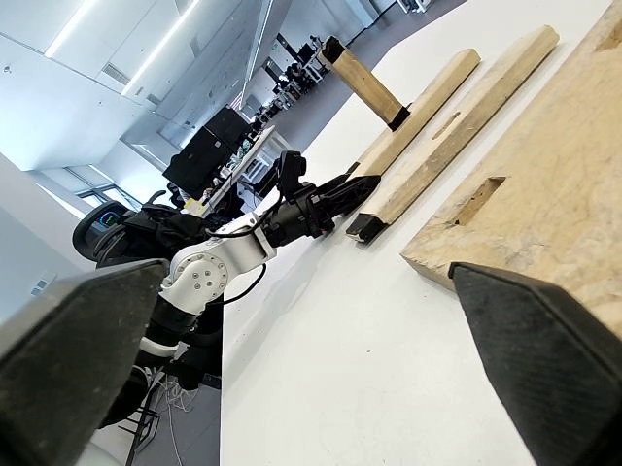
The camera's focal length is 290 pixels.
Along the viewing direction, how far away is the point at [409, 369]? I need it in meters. 0.160 meters.
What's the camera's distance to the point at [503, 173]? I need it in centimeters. 16.9 centimeters.
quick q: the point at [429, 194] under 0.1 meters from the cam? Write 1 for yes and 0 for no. 0
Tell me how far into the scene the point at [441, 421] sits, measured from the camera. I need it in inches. 5.2 inches.
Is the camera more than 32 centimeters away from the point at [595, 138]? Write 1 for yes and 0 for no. 0
